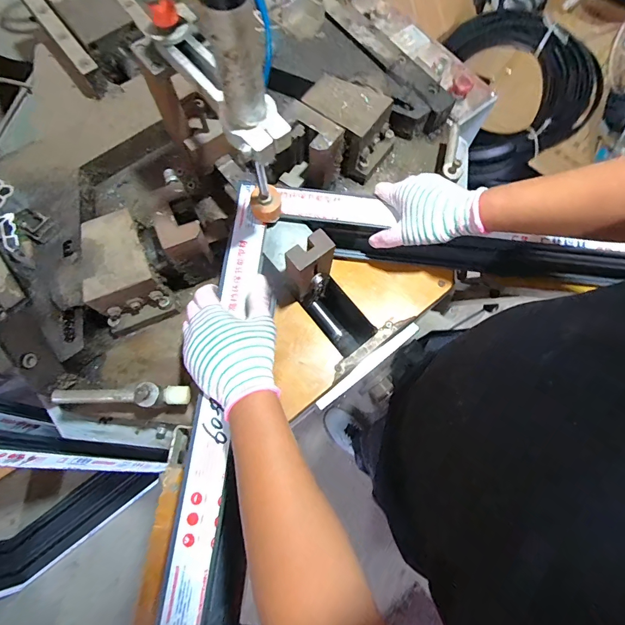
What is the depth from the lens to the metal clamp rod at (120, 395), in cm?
45.7
